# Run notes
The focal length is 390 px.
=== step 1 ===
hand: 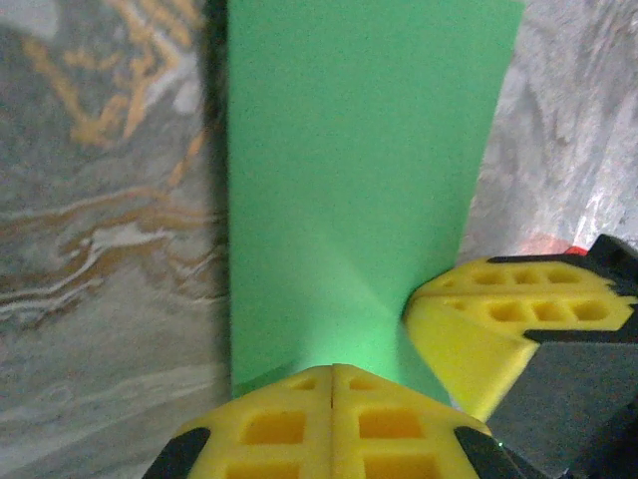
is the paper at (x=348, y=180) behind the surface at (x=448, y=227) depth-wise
No.
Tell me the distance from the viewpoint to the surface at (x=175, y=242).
Approximately 63 millimetres.
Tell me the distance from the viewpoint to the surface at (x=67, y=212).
Approximately 50 millimetres.
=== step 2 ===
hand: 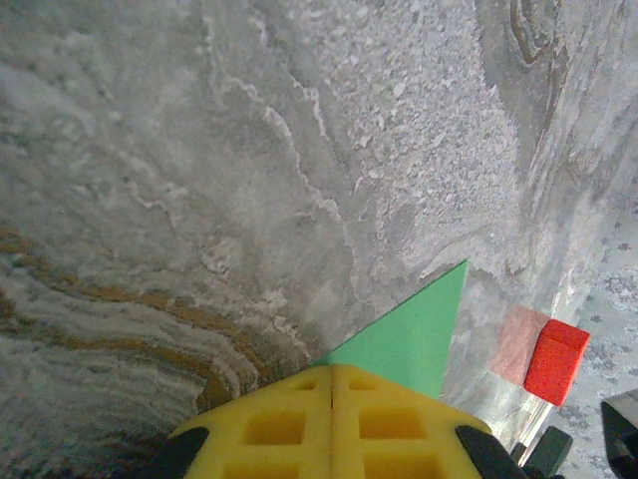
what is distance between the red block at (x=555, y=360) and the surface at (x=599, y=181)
Approximately 142 millimetres.
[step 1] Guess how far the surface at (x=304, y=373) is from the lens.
Approximately 84 millimetres.
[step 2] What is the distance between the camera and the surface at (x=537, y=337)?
Approximately 309 millimetres.
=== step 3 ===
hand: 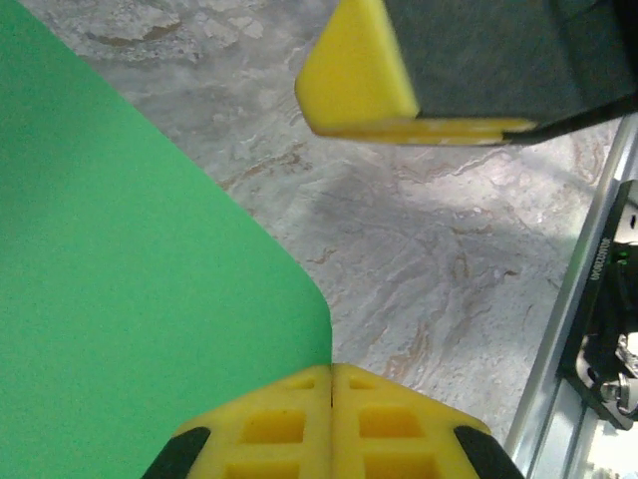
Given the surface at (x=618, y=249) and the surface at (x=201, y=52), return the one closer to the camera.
The surface at (x=201, y=52).
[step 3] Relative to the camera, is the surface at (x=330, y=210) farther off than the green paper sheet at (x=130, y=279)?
Yes.
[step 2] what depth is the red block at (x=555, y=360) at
Approximately 307 millimetres.
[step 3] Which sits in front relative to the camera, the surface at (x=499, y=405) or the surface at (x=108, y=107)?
The surface at (x=108, y=107).
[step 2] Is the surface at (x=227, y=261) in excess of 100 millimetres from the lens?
No.
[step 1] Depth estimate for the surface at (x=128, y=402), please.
Approximately 69 millimetres.
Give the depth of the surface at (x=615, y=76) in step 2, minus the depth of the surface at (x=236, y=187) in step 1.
152 millimetres.
